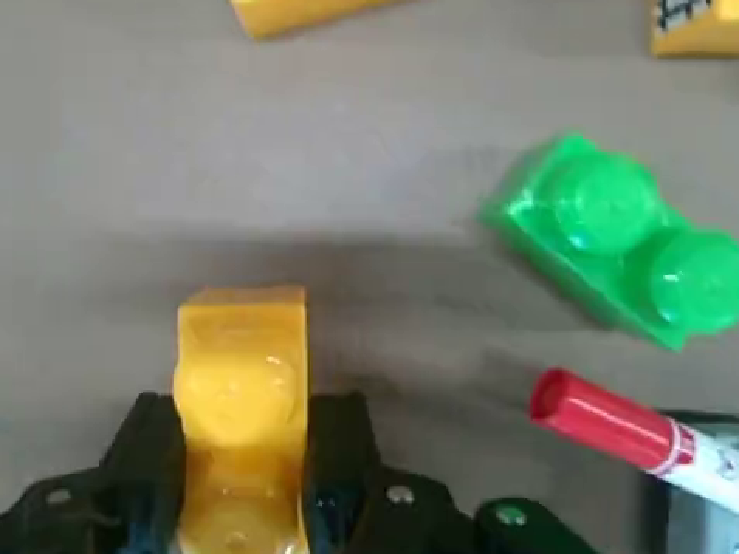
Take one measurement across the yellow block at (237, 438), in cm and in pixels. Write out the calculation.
Actual size ~ 2.4 cm
Endpoints: (186, 438), (304, 438)
Size in pixels = 304 - 186 = 118 px
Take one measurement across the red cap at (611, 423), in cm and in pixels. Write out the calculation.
Actual size ~ 1.5 cm
Endpoints: (600, 450), (623, 398)
Size in pixels = sqrt((623 - 600)**2 + (450 - 398)**2) = 57 px
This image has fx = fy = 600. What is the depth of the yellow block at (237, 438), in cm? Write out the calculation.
Depth = focal length * actual size / size in pixels = 600 * 2.4 / 118 = 12.2 cm
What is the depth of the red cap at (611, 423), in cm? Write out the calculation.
Depth = focal length * actual size / size in pixels = 600 * 1.5 / 57 = 15.8 cm
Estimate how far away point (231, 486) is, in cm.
12.2
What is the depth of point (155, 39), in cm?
21.4
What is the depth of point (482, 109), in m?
0.21
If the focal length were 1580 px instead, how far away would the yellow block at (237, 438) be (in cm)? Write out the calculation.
Depth = focal length * actual size / size in pixels = 1580 * 2.4 / 118 = 32.1 cm
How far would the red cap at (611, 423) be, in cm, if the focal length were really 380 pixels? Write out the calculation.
Depth = focal length * actual size / size in pixels = 380 * 1.5 / 57 = 10.0 cm
